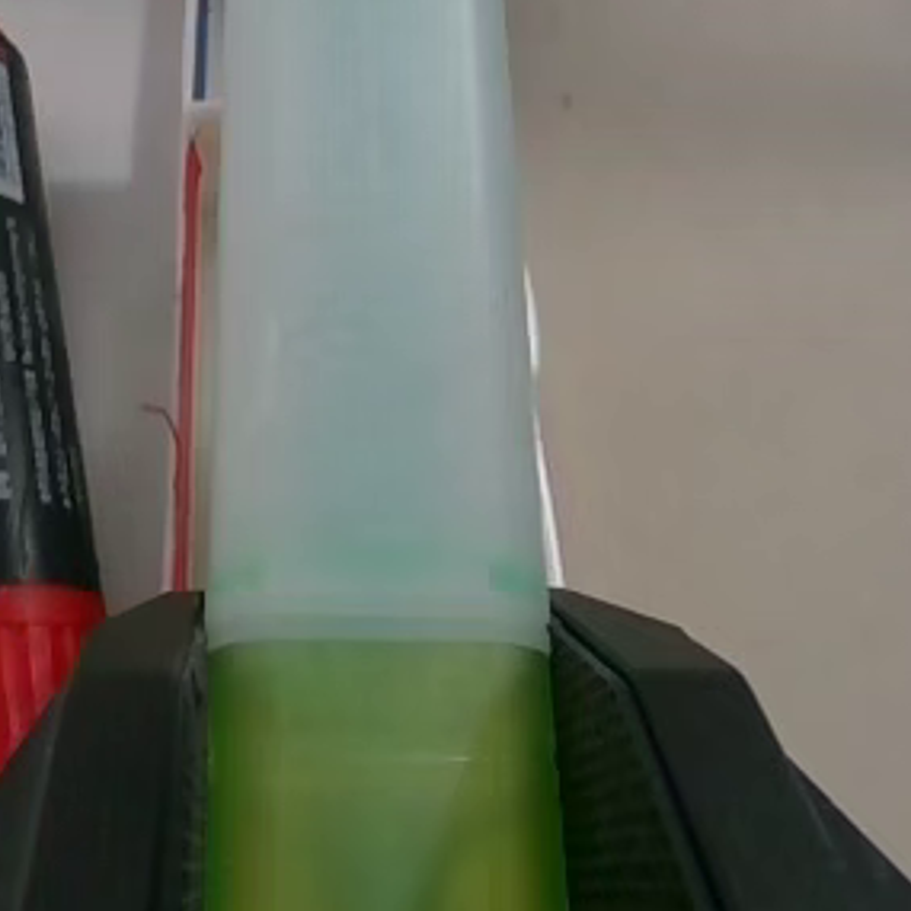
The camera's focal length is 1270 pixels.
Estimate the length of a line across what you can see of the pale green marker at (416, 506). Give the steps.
Real size ≈ 2.7 cm
Edge pixels: (212, 506), (538, 506)
Size in pixels = 538 - 212 = 326 px
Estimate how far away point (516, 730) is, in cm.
9.2
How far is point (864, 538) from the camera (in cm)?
15.2
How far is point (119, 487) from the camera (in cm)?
14.2
